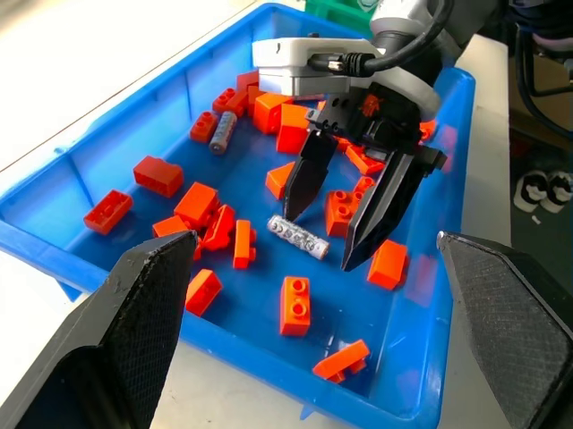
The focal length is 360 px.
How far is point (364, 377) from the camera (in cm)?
19.6
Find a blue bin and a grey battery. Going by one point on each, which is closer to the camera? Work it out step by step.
Blue bin: at (403, 323), depth ~ 19.9 cm
Grey battery: at (297, 236), depth ~ 24.2 cm
Comparison: 19.9 < 24.2
Closer to the camera: blue bin
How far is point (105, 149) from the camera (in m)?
0.224
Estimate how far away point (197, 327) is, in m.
0.149
